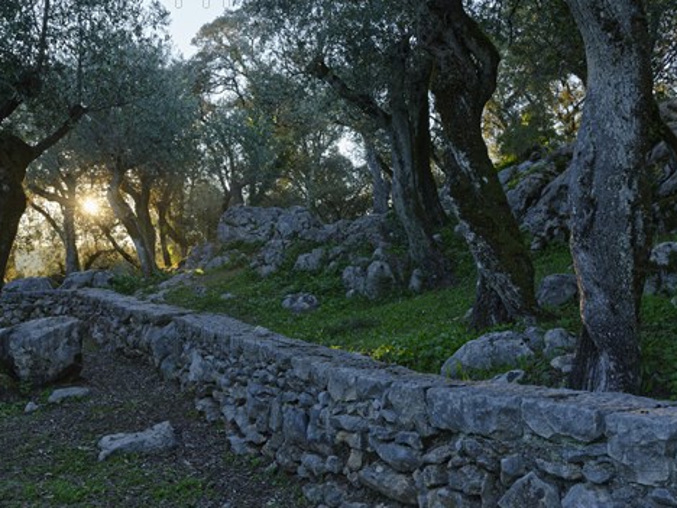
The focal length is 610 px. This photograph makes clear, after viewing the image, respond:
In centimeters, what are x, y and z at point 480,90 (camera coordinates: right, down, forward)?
(221, -254, 965)

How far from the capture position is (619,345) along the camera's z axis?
609cm

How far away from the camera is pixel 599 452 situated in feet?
12.1

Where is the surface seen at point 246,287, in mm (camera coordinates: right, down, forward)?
(-3147, 1141, 20805)

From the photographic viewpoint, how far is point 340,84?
53.7 ft

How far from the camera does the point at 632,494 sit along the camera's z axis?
3.48m

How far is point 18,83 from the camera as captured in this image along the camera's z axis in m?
11.9

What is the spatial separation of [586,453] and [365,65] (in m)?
14.3

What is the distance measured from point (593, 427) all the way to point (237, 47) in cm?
3870

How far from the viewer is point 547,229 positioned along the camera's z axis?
52.2 ft

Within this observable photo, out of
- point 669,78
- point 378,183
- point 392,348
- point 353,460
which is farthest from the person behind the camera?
point 378,183

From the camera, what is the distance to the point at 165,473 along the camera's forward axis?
741cm

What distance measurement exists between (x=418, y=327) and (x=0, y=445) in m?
7.10

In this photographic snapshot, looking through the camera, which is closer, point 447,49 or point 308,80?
point 447,49

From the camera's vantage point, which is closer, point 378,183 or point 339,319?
point 339,319

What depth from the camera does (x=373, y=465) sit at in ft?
18.7

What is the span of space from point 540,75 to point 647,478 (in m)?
20.9

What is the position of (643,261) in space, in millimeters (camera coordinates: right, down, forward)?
(3018, 74, 6182)

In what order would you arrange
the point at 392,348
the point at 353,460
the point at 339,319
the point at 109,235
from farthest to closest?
1. the point at 109,235
2. the point at 339,319
3. the point at 392,348
4. the point at 353,460

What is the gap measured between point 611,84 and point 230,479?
6065 millimetres

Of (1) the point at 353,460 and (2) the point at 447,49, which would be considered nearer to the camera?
(1) the point at 353,460

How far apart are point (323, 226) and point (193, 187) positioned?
18.4 meters

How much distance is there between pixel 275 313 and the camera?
16875 millimetres
